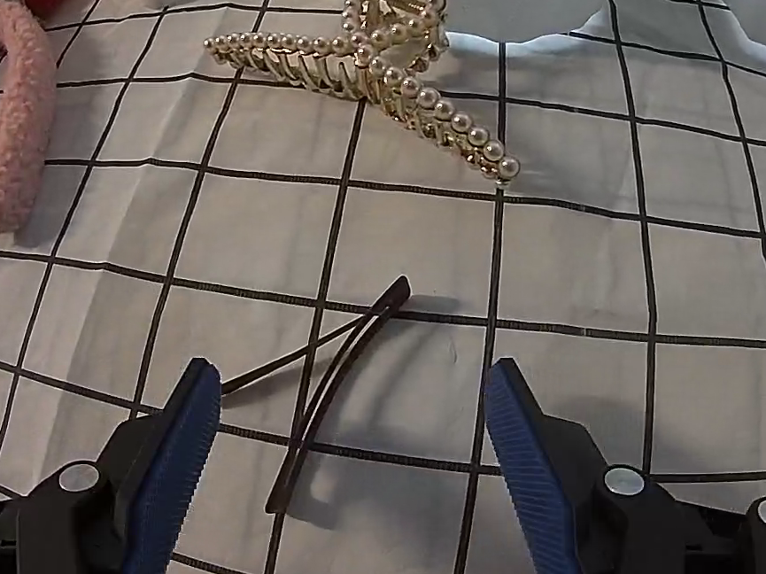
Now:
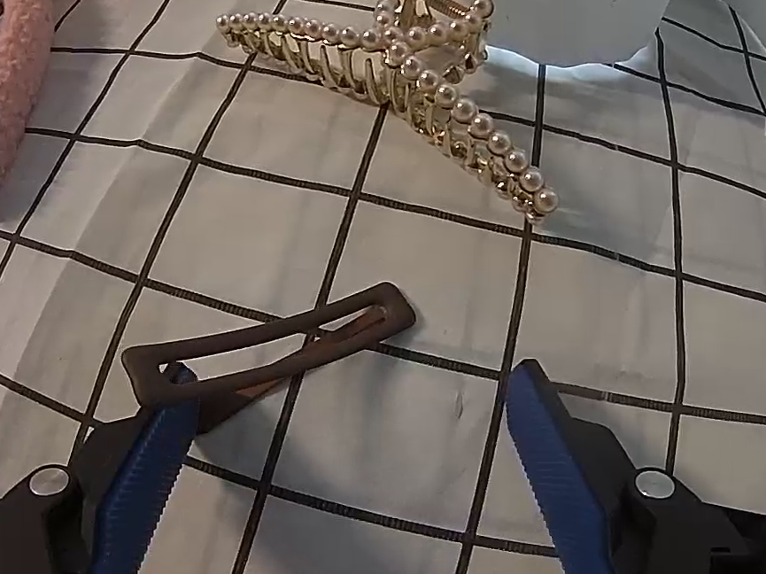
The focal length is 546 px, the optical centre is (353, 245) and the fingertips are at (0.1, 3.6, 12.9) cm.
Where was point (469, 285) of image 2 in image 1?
[451, 248]
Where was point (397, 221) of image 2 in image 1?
[383, 200]
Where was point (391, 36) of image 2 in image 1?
[357, 41]
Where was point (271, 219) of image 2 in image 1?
[274, 213]
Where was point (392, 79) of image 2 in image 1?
[363, 77]
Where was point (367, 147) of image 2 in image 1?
[350, 139]
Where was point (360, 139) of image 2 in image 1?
[344, 132]
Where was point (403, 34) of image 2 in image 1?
[367, 37]
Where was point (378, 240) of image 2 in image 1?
[369, 219]
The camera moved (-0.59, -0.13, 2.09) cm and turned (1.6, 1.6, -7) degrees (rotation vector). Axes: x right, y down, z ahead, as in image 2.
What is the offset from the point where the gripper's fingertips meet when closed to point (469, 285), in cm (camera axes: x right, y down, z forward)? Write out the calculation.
In image 1: (451, 248)
Lens distortion: small
Corrected for the turn = (451, 248) rotated by (-1.6, -1.6, 7) degrees = (433, 274)
Shift in x = 433 - 469 = -36 px
Pixels from centre = 433 - 353 = 80 px
Depth = (focal length * move right - pixels from centre * move ahead) / shift = (546 * (-0.59) - 80 * 2.09) / (-36) = (-322.14 - 167.2) / (-36) = -489.34 / (-36) = 13.6 cm
Right of the camera = (x - centre x) * depth / focal length = (469 - 353) * 13.6 / 546 = 2.9 cm
Down from the camera = (y - centre y) * depth / focal length = (285 - 245) * 13.6 / 546 = 1.0 cm
From the fingertips = (right, down, depth) - fingertips = (2.9, 1.0, 13.6) - (0.1, 3.6, 12.9) = (2.8, -2.6, 0.7) cm
If I closed now, would that point be between the fingertips? no
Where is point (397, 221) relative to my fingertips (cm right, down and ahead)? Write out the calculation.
In image 1: (383, 200)
Lens distortion: small
Corrected for the turn = (383, 200) rotated by (-1.6, -1.6, 7) degrees = (372, 218)
Shift in x = 372 - 397 = -25 px
Pixels from centre = 372 - 353 = 19 px
Depth = (focal length * move right - pixels from centre * move ahead) / shift = (546 * (-0.59) - 19 * 2.09) / (-25) = (-322.14 - 39.71) / (-25) = -361.85 / (-25) = 14.5 cm
Right of the camera = (x - centre x) * depth / focal length = (397 - 353) * 14.5 / 546 = 1.2 cm
Down from the camera = (y - centre y) * depth / focal length = (221 - 245) * 14.5 / 546 = -0.6 cm
From the fingertips = (right, down, depth) - fingertips = (1.2, -0.6, 14.5) - (0.1, 3.6, 12.9) = (1.1, -4.2, 1.6) cm
If I closed now, would that point be between the fingertips? no
